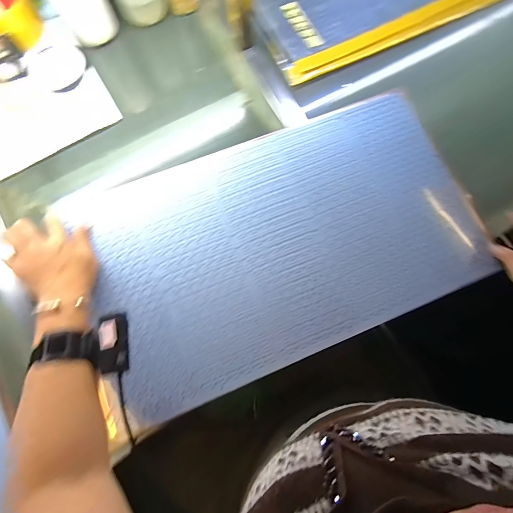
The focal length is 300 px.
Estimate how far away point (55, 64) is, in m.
0.504
